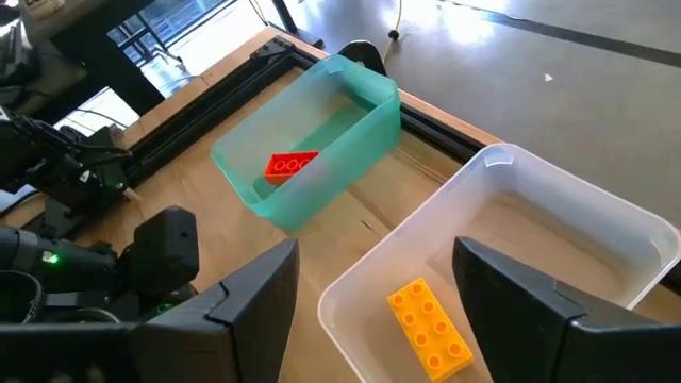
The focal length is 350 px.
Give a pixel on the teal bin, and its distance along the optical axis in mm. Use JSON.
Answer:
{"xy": [367, 128], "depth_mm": 335}

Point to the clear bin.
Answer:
(596, 230)

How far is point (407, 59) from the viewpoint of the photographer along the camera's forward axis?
73.84 inches

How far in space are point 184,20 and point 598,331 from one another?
3702 millimetres

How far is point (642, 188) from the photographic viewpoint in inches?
42.55

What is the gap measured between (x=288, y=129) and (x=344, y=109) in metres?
0.076

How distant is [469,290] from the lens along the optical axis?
94mm

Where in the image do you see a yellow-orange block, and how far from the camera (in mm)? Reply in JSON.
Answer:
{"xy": [427, 325], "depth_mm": 240}

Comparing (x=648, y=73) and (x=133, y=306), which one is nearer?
(x=133, y=306)

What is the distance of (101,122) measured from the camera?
2.552 feet

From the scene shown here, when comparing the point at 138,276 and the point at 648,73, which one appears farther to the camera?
the point at 648,73

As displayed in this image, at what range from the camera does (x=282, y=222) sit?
13.37 inches

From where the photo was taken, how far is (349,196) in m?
0.360

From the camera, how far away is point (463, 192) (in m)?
0.268

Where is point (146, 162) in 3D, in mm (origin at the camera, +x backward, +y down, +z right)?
(-499, -44, -292)

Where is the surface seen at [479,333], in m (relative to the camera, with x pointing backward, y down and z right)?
(-0.089, 0.037, 0.034)

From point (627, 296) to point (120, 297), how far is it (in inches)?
13.52

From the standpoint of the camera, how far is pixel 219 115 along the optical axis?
520mm

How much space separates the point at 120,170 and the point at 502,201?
0.502 m

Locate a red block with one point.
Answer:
(289, 165)

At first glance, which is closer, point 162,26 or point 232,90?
point 232,90
